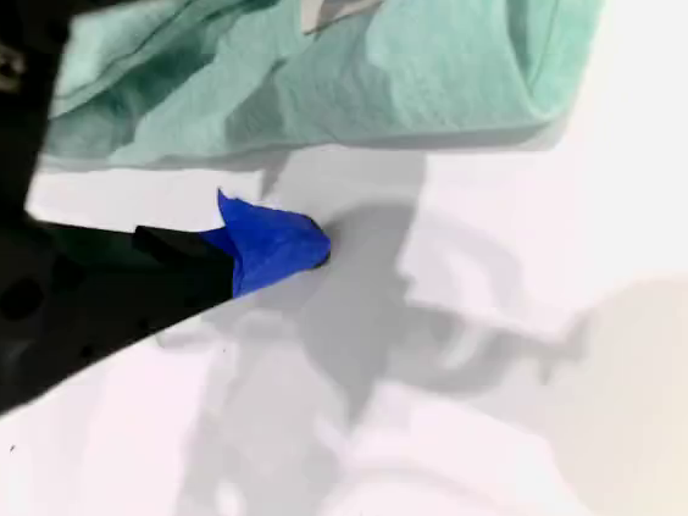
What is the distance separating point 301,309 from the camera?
0.323ft

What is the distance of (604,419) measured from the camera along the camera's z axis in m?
0.064

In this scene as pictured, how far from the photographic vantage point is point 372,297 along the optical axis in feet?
0.288

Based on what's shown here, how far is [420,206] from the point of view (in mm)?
83

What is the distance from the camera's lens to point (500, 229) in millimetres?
74
